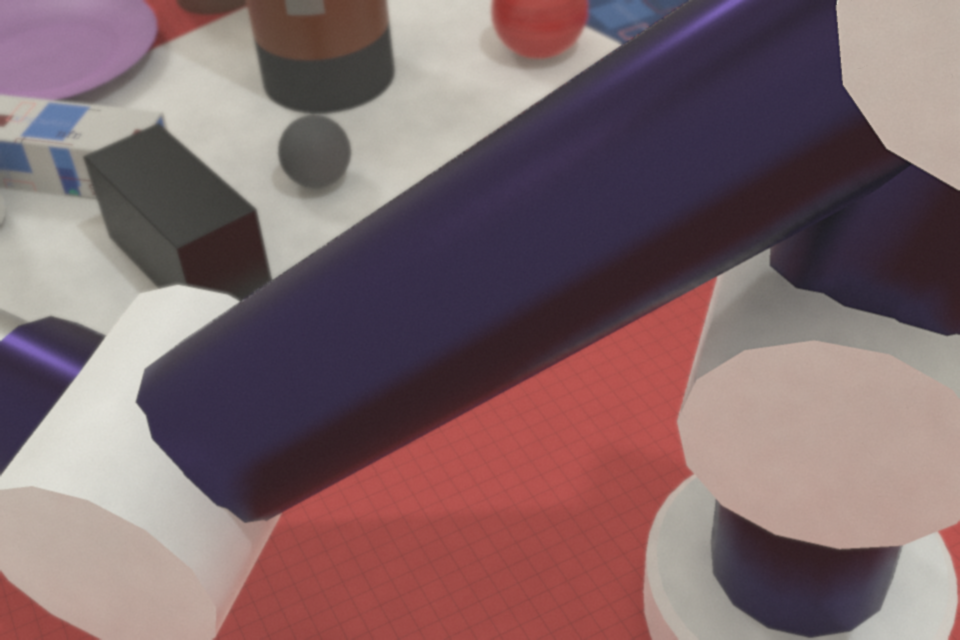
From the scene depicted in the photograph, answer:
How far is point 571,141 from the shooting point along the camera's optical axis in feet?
1.117

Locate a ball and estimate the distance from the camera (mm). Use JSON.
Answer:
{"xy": [314, 151], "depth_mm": 719}

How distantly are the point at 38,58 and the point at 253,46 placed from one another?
14.7 centimetres

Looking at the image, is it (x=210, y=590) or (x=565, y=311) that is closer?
(x=565, y=311)

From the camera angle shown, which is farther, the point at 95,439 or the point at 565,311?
the point at 95,439

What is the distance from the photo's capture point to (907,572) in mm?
495

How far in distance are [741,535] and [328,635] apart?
0.593 ft

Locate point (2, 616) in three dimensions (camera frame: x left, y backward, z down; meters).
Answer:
(0.205, -0.543, 0.128)

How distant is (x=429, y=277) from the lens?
0.363m

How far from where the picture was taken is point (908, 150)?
0.305 m

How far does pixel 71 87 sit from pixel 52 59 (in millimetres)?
56

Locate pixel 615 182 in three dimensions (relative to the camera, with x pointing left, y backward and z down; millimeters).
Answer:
(-36, -333, -36)

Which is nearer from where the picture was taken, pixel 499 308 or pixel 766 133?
pixel 766 133

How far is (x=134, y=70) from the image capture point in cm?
85.6

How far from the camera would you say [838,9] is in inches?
11.27

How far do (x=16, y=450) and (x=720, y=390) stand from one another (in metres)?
0.251

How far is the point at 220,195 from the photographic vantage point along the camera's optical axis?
653 mm

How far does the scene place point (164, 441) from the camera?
420mm
